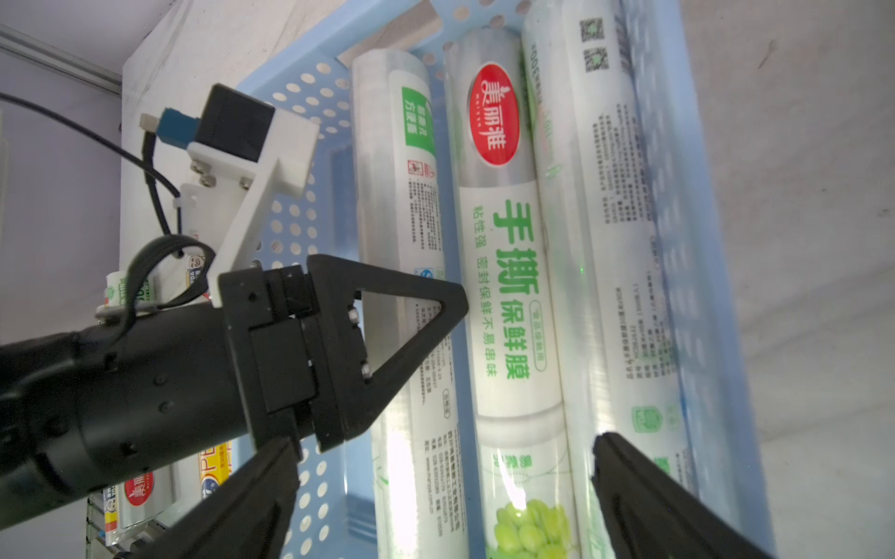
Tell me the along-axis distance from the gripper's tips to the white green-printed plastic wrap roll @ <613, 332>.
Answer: Around 4.5 cm forward.
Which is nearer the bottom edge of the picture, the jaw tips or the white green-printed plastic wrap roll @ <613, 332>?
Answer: The jaw tips are closer to the bottom edge than the white green-printed plastic wrap roll @ <613, 332>.
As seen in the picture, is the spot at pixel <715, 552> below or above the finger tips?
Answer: The spot at pixel <715, 552> appears below the finger tips in the picture.
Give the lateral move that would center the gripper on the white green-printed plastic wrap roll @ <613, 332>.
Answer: It's 7.1 cm right.
